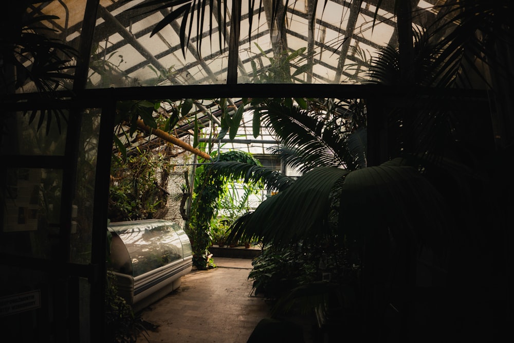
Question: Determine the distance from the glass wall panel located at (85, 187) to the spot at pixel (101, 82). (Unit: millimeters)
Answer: The distance is about 847 mm.

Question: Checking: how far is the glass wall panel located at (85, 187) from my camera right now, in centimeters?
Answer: Maybe 302.2 cm.

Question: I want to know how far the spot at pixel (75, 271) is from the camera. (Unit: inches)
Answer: Roughly 112.3 in from the viewpoint.

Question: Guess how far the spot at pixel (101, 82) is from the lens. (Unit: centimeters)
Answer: 293.2 cm from the camera.

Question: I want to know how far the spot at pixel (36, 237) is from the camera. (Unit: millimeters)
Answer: 2943 mm from the camera.

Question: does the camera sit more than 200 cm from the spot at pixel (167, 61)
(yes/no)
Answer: yes

